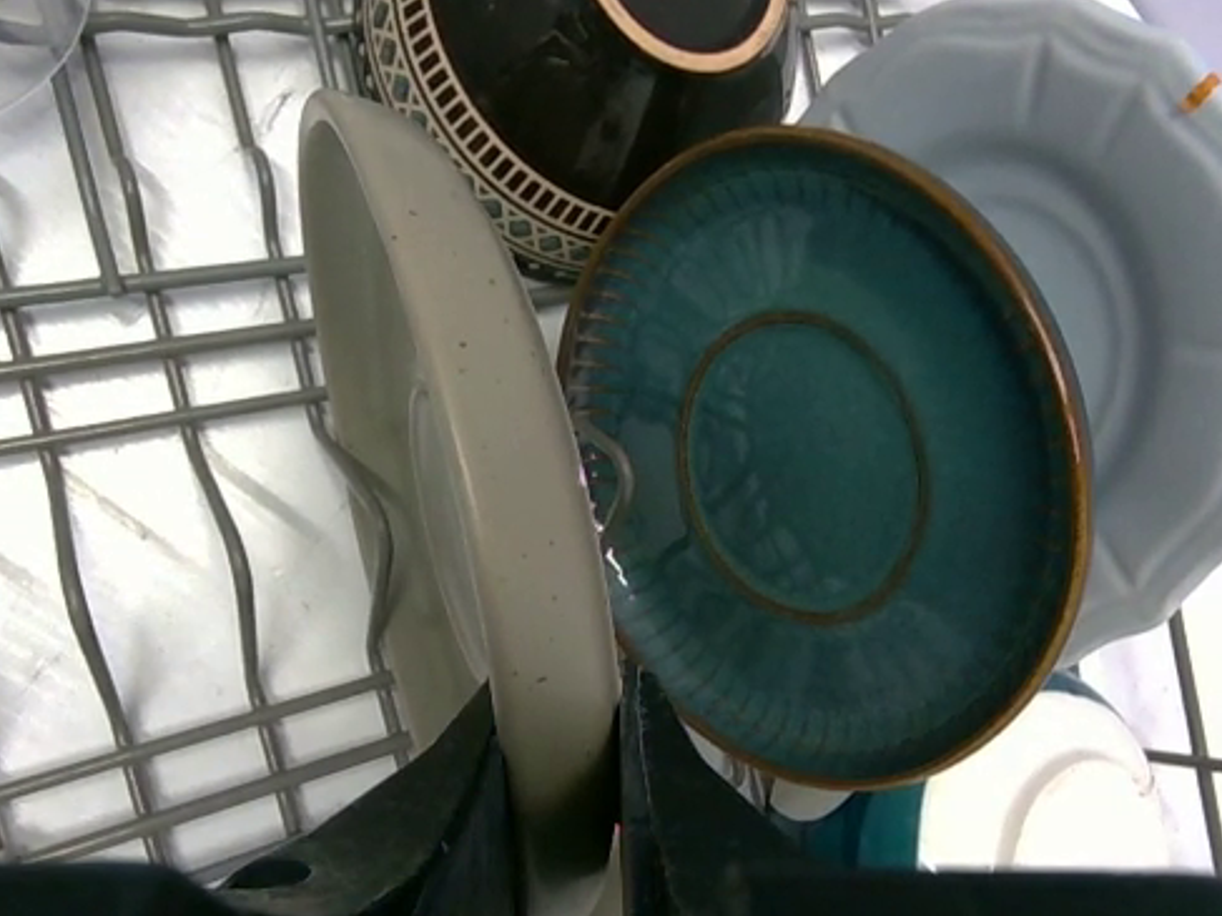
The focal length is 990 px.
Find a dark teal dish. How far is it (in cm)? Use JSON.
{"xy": [816, 367], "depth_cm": 20.4}
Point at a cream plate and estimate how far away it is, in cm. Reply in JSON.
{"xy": [447, 412], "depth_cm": 10.5}
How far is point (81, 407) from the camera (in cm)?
21.5
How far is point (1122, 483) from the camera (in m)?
0.203
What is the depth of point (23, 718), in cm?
21.0
